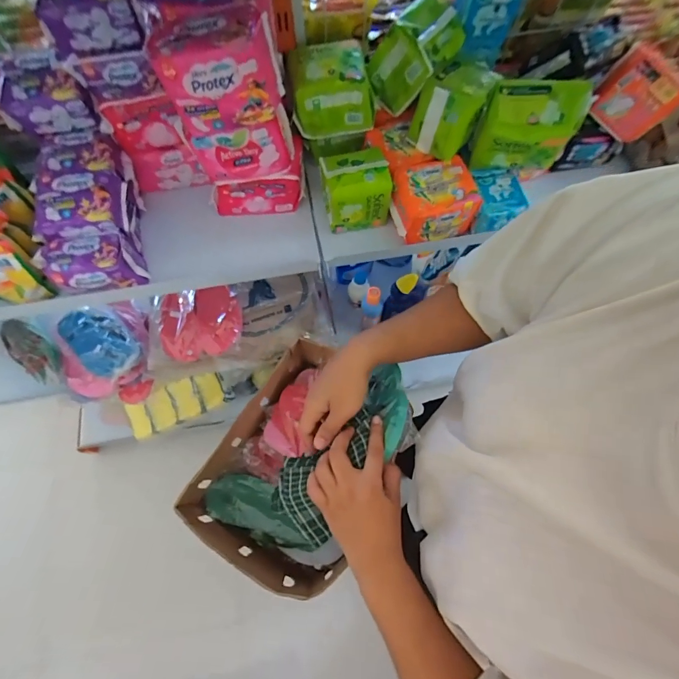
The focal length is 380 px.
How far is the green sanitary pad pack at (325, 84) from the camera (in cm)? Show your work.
Edges: (324, 43), (338, 136)
Physical size: about 14.2 cm
Size in pixels = sqrt((338 - 324)^2 + (136 - 43)^2) = 94 px
Distance from the camera = focal length * physical size / size in pixels = 380 * 14.2 / 94 = 57.4 cm
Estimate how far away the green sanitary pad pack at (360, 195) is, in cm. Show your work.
Edges: (351, 152), (365, 229)
Physical size: about 12.0 cm
Size in pixels = sqrt((365 - 351)^2 + (229 - 152)^2) = 78 px
Distance from the camera = focal length * physical size / size in pixels = 380 * 12.0 / 78 = 58.5 cm
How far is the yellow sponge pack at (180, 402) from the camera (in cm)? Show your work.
Edges: (128, 423), (222, 382)
Physical size: about 31.8 cm
Size in pixels = sqrt((222 - 128)^2 + (423 - 382)^2) = 103 px
Distance from the camera = focal length * physical size / size in pixels = 380 * 31.8 / 103 = 117.3 cm
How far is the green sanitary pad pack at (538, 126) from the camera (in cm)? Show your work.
Edges: (469, 168), (593, 86)
Physical size: about 21.6 cm
Size in pixels = sqrt((593 - 469)^2 + (168 - 86)^2) = 149 px
Distance from the camera = focal length * physical size / size in pixels = 380 * 21.6 / 149 = 55.1 cm
